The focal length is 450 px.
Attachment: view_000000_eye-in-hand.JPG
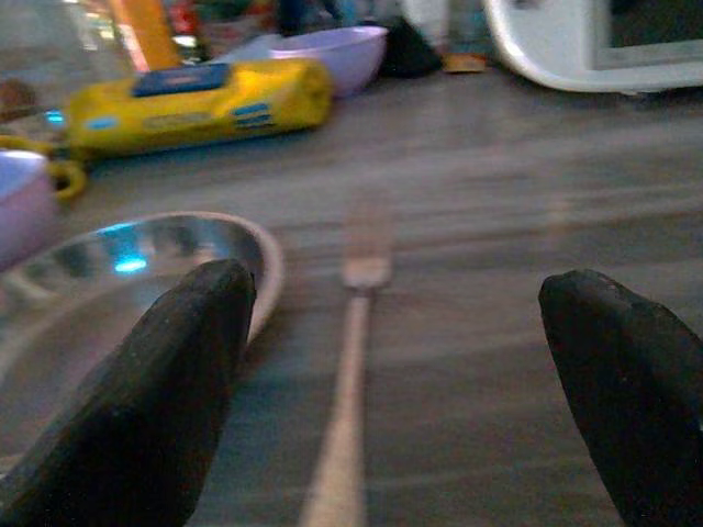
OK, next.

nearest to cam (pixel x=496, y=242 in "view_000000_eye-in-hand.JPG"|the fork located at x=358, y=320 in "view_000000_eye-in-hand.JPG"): fork located at x=358, y=320 in "view_000000_eye-in-hand.JPG"
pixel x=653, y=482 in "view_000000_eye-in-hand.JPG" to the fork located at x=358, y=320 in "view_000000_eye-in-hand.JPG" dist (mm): 142
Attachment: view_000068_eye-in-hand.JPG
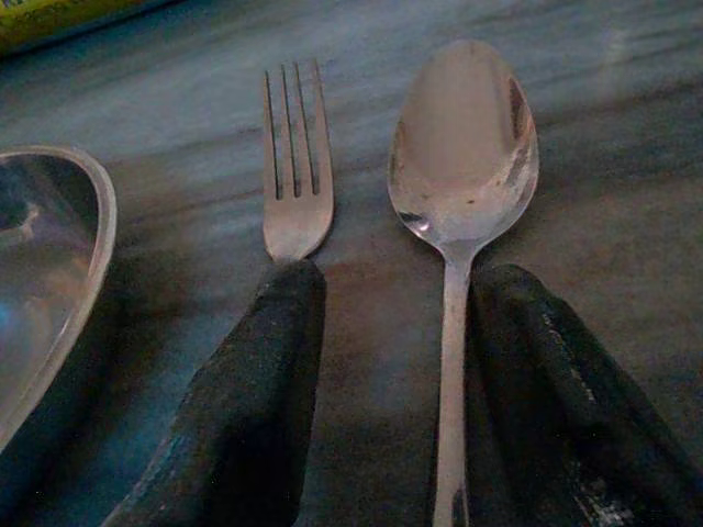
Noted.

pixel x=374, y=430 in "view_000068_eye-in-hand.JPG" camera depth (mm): 92
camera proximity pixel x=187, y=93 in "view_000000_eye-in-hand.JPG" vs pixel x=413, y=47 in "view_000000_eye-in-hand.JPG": pixel x=187, y=93 in "view_000000_eye-in-hand.JPG"
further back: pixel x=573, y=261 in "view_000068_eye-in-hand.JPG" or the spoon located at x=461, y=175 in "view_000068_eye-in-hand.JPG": spoon located at x=461, y=175 in "view_000068_eye-in-hand.JPG"
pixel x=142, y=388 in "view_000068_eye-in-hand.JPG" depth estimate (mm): 114
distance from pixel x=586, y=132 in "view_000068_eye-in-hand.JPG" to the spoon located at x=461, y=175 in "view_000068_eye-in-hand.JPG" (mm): 37
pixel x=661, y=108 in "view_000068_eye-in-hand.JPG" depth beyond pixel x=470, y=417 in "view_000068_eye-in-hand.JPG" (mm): 36
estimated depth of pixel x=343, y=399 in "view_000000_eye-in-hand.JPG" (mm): 168
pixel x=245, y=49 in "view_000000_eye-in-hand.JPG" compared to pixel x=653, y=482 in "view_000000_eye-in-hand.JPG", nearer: pixel x=653, y=482 in "view_000000_eye-in-hand.JPG"
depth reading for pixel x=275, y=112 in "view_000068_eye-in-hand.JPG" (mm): 175
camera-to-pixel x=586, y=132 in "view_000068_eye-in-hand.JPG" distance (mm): 126
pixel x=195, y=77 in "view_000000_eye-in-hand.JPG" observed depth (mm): 433
